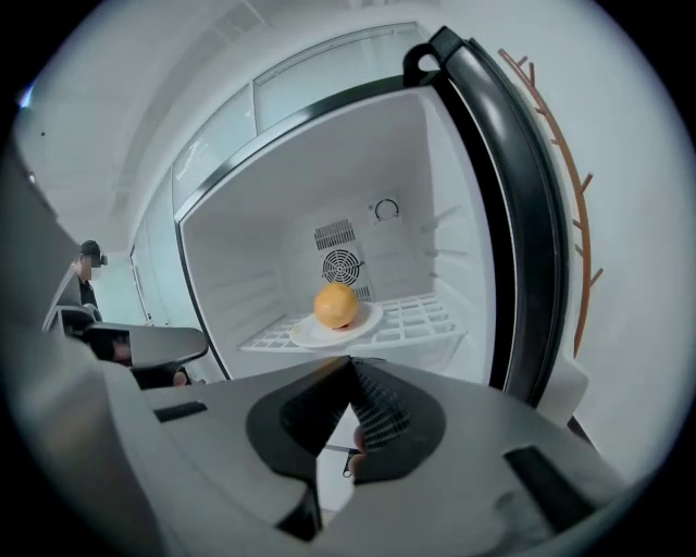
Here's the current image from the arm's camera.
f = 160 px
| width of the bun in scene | 64mm |
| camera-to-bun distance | 218mm |
